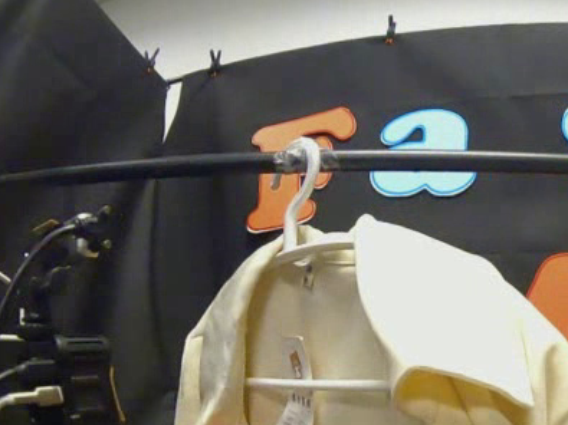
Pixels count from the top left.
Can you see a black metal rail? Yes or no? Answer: Yes
